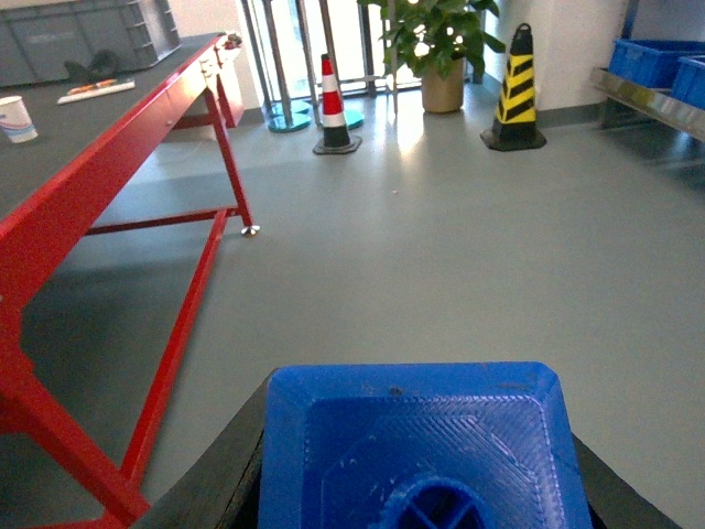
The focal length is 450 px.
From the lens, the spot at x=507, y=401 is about 2.6 inches away.
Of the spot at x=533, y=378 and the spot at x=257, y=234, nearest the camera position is the spot at x=533, y=378.
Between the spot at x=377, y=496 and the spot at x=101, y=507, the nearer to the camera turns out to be the spot at x=377, y=496.
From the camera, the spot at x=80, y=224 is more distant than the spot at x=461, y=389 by 29.6 inches.
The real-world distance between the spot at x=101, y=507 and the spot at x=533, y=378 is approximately 55.9 inches.
